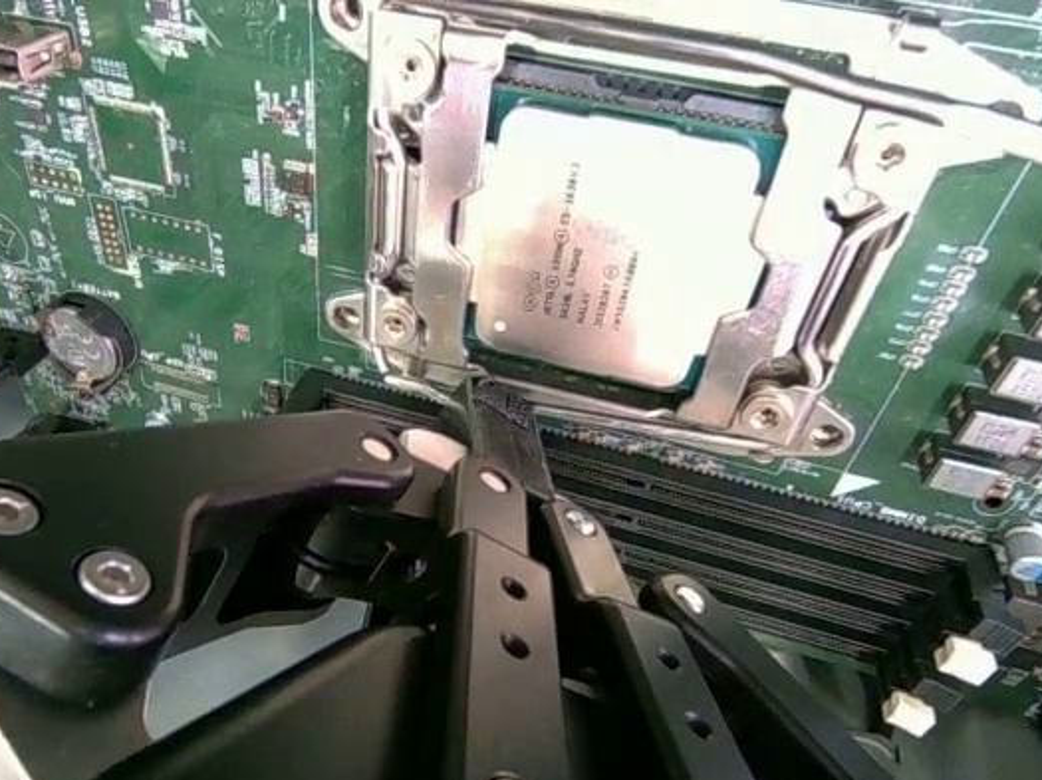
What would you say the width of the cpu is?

4.6 cm

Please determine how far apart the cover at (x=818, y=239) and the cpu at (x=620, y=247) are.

2.9 cm

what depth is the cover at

11.6 cm

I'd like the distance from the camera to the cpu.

12.5 cm

